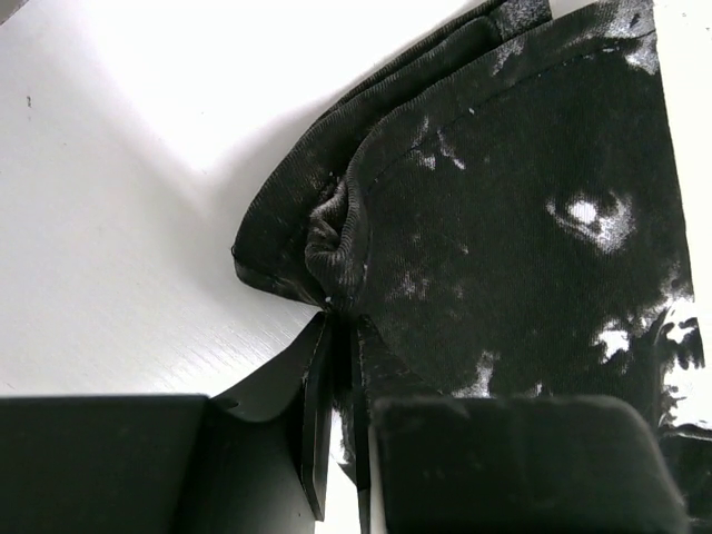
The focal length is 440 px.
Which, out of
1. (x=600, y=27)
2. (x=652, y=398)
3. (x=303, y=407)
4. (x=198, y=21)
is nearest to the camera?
(x=303, y=407)

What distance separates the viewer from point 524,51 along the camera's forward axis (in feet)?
0.48

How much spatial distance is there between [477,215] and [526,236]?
23 mm

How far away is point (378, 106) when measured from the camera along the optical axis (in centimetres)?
14.2

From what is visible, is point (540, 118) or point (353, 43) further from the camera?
point (540, 118)

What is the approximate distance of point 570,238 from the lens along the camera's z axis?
16.9cm

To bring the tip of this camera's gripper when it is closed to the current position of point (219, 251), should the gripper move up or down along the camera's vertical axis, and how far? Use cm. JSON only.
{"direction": "up", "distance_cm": 2.3}

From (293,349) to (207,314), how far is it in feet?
0.18

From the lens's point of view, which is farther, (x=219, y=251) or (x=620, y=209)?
(x=620, y=209)

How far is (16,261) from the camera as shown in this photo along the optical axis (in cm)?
13.0

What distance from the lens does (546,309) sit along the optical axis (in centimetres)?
17.4

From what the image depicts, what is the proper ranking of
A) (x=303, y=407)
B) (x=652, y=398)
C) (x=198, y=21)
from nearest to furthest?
(x=303, y=407) → (x=198, y=21) → (x=652, y=398)

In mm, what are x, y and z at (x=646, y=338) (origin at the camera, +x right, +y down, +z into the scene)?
(120, 27, 180)

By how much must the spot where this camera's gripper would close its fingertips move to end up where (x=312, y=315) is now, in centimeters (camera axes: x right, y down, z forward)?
(-1.1, -0.1, 0.8)

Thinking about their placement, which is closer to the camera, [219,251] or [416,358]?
[219,251]

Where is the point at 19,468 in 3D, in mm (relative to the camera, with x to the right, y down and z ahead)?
(-25, 14, 31)

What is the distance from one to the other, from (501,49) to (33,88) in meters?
0.14

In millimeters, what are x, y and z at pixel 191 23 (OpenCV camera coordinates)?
(-48, -72, 125)

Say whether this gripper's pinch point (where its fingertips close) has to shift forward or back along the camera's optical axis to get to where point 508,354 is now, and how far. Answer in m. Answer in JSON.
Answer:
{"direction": "forward", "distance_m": 0.026}

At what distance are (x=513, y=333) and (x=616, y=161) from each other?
7.7 centimetres

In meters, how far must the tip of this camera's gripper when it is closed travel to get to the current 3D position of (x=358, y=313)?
0.01

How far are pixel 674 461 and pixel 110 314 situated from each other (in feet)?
0.84

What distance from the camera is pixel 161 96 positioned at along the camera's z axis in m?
0.13

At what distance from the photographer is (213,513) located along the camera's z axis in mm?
39

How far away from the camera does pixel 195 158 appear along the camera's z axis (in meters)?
0.13

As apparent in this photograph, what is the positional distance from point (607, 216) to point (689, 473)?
0.465 ft

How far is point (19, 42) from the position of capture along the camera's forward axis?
0.12 meters
